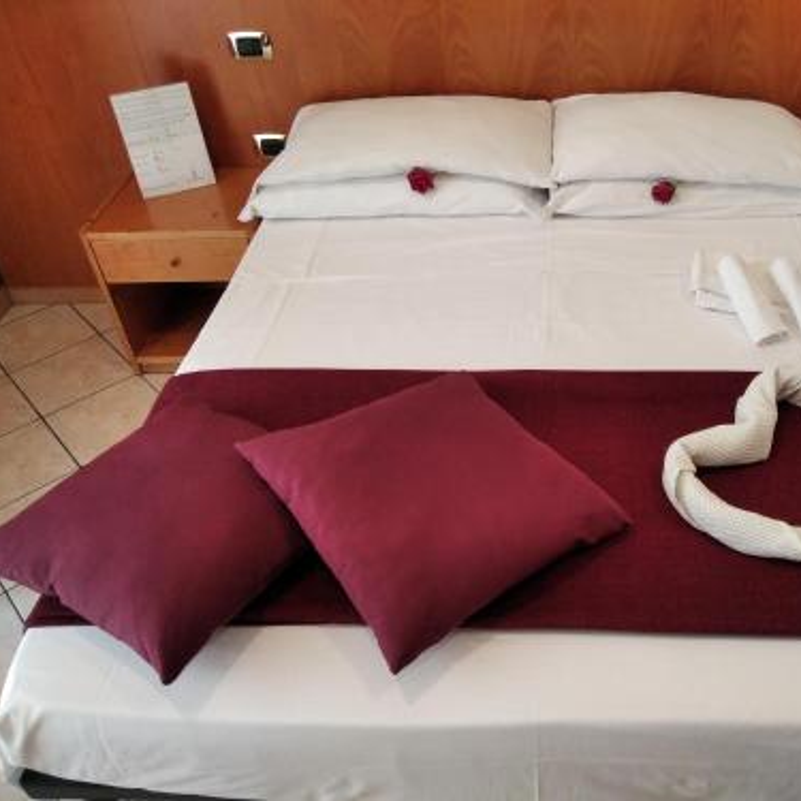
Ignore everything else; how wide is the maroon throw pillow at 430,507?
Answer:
0.49 m.
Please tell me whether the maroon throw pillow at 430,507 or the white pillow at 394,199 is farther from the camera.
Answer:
The white pillow.
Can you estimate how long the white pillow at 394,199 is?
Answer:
0.71 m.
